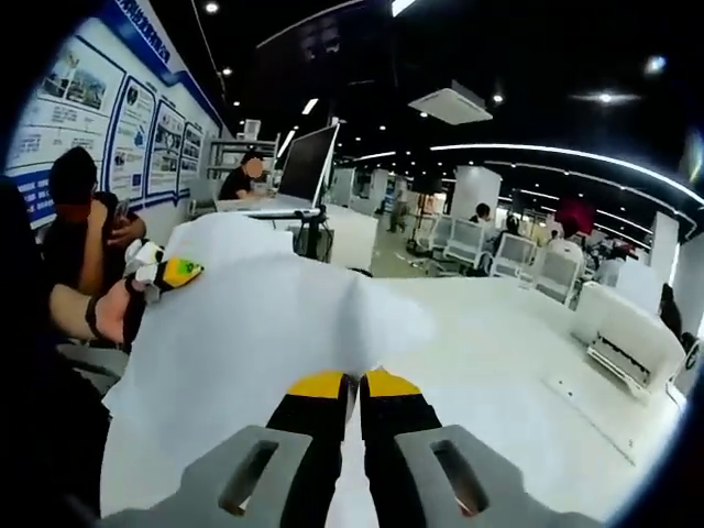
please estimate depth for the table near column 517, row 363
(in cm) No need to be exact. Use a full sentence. The distance between the lens and the table near column 517, row 363 is 30cm.
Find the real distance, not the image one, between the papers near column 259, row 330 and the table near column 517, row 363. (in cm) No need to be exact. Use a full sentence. The distance from the papers near column 259, row 330 to the table near column 517, row 363 is 39cm.
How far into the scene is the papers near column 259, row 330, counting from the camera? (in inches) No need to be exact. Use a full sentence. From where the picture was taken, the papers near column 259, row 330 is about 6in away.
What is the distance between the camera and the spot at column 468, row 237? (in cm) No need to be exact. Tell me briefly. The depth of the spot at column 468, row 237 is 270cm.
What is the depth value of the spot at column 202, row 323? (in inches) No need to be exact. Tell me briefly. The spot at column 202, row 323 sits 7in from the camera.
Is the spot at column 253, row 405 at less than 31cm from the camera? Yes.
